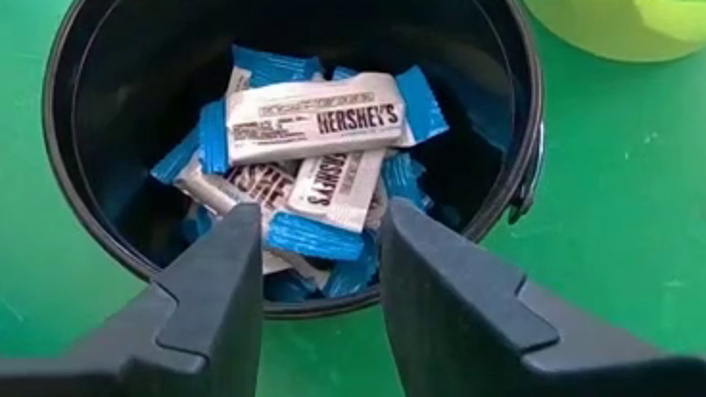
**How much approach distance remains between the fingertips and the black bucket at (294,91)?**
13.7 cm.

